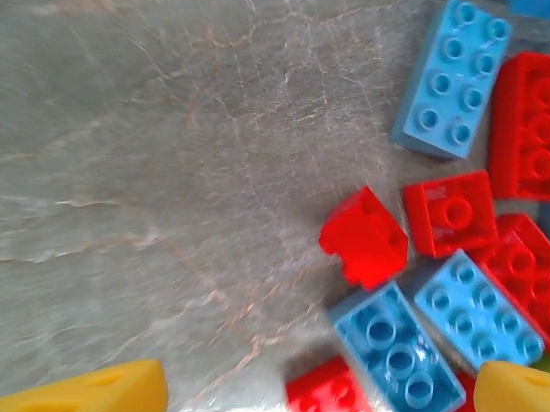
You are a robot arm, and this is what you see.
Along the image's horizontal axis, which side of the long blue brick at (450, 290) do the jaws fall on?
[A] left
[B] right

A

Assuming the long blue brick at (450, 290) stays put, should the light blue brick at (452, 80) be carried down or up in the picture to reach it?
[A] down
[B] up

A

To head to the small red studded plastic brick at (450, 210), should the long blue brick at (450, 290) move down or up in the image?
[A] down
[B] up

B

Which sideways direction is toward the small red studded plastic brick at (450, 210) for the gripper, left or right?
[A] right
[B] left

A

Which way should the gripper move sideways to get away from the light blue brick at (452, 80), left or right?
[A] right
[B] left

B

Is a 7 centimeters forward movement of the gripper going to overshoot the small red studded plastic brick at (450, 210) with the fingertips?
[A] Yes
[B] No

B

